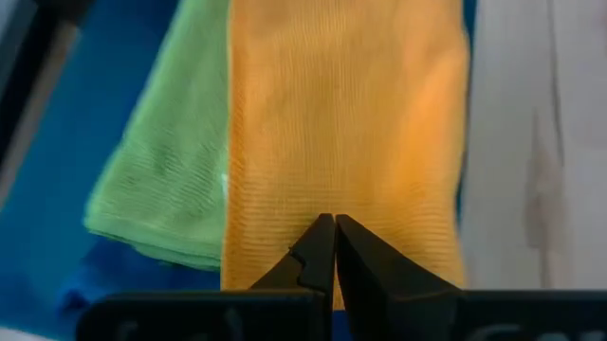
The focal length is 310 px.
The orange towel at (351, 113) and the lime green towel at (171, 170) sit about 8.4 cm from each other.
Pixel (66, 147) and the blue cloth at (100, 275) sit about 6.3 cm from each other.
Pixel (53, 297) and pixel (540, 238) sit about 24.6 cm from each other.
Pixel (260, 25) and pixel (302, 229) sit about 8.9 cm from each other.
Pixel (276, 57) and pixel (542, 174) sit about 17.3 cm from each other.
